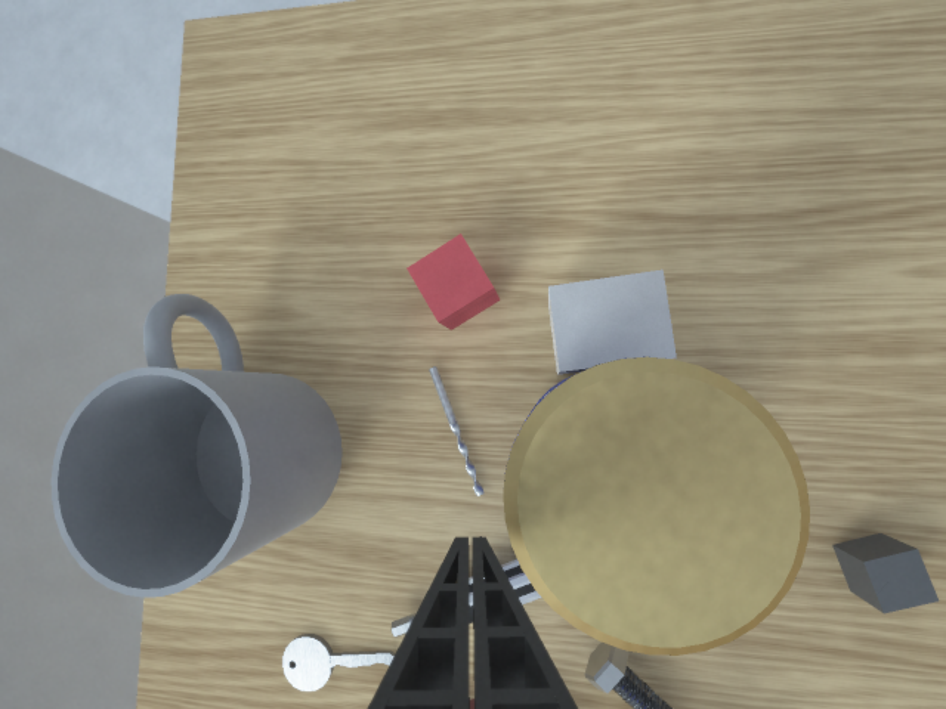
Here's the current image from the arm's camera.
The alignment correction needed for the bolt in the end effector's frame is 6.6 centimeters right and 10.4 centimeters down.
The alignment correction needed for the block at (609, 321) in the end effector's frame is 5.7 centimeters right and 5.1 centimeters up.
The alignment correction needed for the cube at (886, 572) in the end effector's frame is 16.4 centimeters right and 4.6 centimeters down.
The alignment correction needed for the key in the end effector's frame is 7.4 centimeters left and 12.2 centimeters down.
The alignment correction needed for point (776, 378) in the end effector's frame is 14.1 centimeters right and 2.2 centimeters up.
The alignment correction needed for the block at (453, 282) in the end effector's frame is 0.7 centimeters left and 6.6 centimeters up.
